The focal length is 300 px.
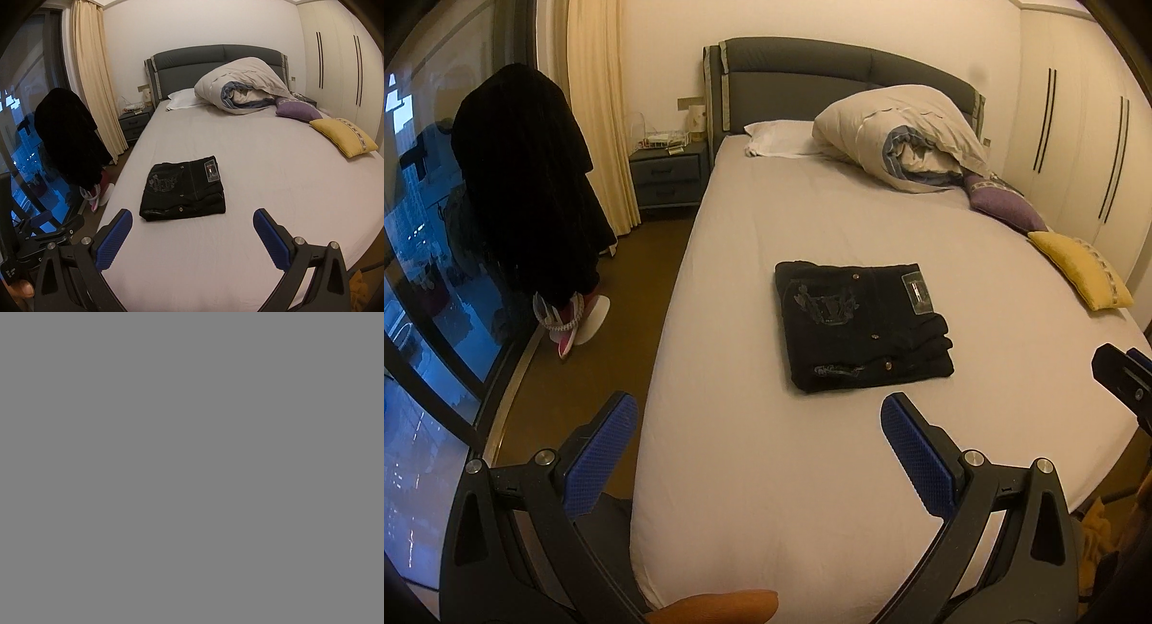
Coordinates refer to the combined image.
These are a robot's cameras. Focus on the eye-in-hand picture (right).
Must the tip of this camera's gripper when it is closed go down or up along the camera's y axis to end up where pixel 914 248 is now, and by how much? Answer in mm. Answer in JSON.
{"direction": "up", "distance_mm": 187}

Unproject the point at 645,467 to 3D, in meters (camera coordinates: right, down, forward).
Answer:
(-0.130, 0.178, 0.284)

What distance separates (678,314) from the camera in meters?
0.487

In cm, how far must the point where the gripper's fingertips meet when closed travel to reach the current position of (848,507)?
22.4

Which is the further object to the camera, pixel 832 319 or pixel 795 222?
pixel 795 222

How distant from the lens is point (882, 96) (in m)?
1.024

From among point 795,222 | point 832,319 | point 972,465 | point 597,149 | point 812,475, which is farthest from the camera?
point 597,149

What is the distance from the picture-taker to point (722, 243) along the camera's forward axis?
0.660 meters

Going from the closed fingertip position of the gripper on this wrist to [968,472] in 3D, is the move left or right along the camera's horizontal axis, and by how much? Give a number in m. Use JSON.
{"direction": "right", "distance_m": 0.060}

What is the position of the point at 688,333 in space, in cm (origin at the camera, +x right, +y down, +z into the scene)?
(-11.2, 3.7, 45.2)

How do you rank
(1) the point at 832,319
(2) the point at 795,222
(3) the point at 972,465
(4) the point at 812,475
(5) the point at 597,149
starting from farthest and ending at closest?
(5) the point at 597,149 → (2) the point at 795,222 → (1) the point at 832,319 → (4) the point at 812,475 → (3) the point at 972,465

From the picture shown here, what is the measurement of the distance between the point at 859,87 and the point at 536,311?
2334mm

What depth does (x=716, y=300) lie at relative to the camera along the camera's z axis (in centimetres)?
51.0

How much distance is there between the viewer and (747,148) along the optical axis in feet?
4.466

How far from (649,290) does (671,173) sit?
0.809m

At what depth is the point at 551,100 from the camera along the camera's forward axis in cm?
63.8

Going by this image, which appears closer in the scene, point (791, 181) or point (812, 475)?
point (812, 475)

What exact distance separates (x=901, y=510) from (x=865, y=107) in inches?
51.17

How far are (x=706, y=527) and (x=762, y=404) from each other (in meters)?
0.164

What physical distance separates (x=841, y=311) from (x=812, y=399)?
0.148 m

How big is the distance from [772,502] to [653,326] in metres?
1.118

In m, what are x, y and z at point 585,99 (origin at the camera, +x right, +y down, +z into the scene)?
(-0.918, -1.091, 1.061)

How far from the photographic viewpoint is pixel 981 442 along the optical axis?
11.18 inches

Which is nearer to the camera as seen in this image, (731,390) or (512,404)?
(731,390)

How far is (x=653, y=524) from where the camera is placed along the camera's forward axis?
0.758 ft

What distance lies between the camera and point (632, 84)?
1.533 metres

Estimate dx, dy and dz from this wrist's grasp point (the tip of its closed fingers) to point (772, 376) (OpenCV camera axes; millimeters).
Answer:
(15, 54, 256)
